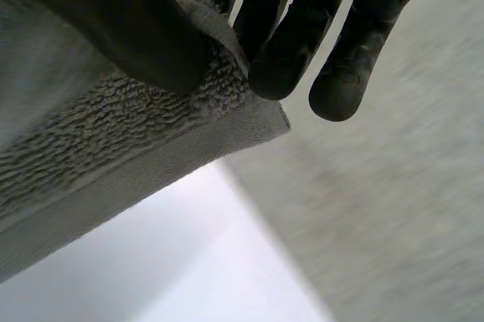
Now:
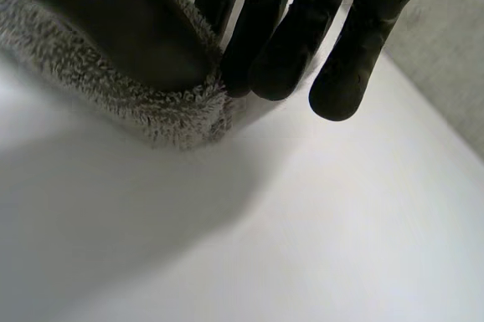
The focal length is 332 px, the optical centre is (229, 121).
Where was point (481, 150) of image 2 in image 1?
[283, 243]
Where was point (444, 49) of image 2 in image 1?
[254, 154]
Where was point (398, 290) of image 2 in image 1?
out of view
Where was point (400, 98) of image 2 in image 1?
[200, 203]
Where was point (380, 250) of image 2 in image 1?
out of view
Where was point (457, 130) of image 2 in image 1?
[266, 223]
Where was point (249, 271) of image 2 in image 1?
out of view
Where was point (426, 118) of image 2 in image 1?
[226, 219]
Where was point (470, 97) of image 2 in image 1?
[274, 197]
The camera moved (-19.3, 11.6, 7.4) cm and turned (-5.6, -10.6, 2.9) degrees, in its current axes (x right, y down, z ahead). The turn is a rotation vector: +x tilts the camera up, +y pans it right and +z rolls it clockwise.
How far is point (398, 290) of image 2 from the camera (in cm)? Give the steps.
Same point in image 1: out of view, so can't triangulate
Depth by eye ≈ 19.0 cm
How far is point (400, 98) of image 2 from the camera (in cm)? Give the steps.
Same point in image 1: (200, 203)
Lens distortion: small
Corrected for the turn = (200, 203) rotated by (5.6, 10.6, -2.9) degrees = (265, 169)
Parallax in x = 265 - 400 = -135 px
Pixels from centre = 265 - 229 = 36 px
Depth = (focal length * move right - pixels from centre * move ahead) / parallax = (332 * (-19.3) - 36 * 7.4) / (-135) = (-6407.6 - 266.4) / (-135) = -6674 / (-135) = 49.4 cm
